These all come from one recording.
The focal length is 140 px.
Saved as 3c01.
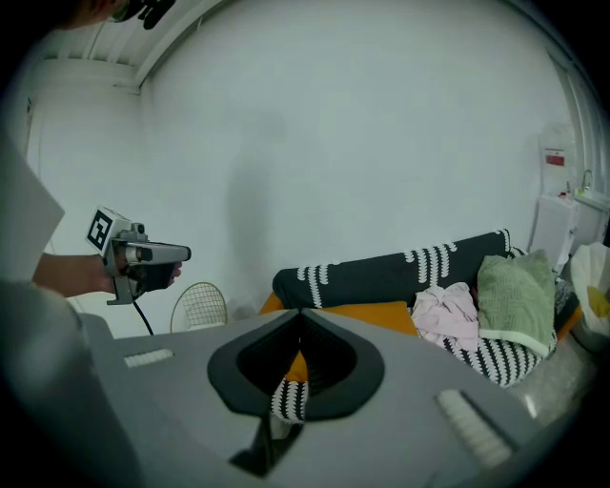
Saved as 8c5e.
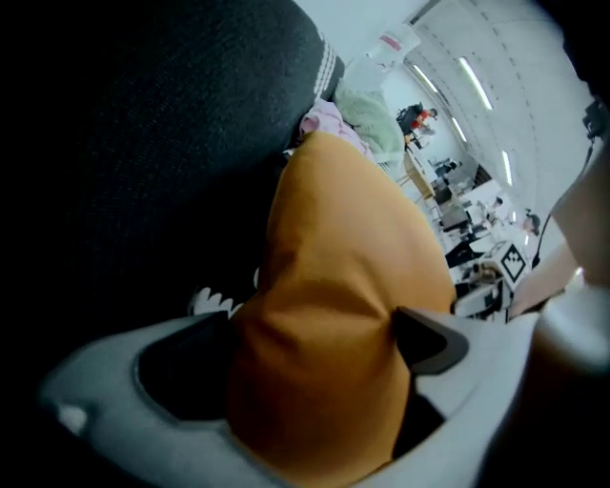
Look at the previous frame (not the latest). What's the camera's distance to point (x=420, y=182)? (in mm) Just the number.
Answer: 617
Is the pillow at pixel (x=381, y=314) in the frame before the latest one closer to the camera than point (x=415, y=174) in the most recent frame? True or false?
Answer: true
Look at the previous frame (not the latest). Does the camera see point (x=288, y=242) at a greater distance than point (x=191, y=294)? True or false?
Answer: false
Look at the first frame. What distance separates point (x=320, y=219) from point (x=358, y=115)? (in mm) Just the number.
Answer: 600
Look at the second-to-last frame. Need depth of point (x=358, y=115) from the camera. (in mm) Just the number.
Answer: 568
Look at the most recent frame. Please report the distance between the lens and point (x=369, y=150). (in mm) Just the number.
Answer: 551
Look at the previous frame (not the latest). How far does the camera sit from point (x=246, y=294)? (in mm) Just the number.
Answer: 1094
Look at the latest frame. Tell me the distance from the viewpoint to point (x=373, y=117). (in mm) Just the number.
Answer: 541
